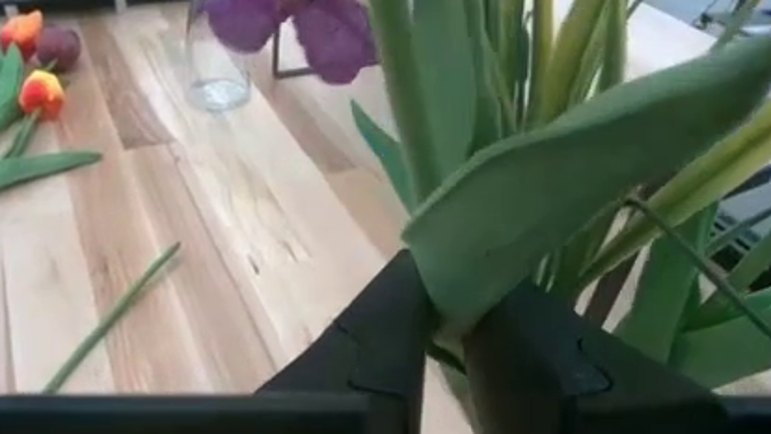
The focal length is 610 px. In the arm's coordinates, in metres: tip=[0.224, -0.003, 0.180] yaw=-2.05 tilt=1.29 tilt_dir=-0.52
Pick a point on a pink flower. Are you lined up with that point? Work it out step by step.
Pink flower: at (531, 228)
Going straight down, the gripper lands: below the image
Offset right in the image ≈ 0.005 m
Offset up in the image ≈ -0.018 m (measured in the arm's xy plane; from this camera angle, the point appears above the landing spot)
Image right, in the arm's axes = (cos(yaw), sin(yaw)) = (cos(-2.05), sin(-2.05)) = (-0.461, -0.887)
Image up, in the arm's axes = (-sin(yaw), cos(yaw)) = (0.887, -0.461)
Move = offset right · image right + offset up · image up = 0.005 · (-0.461, -0.887) + (-0.018) · (0.887, -0.461) = (-0.018, 0.004) m
Goal = tip + move = (0.224, -0.003) + (-0.018, 0.004) = (0.206, 0.001) m
Length of the move = √((-0.018)² + 0.004²) = 0.018 m
Lined up (within 0.02 m)? 0.018 < 0.02, so yes
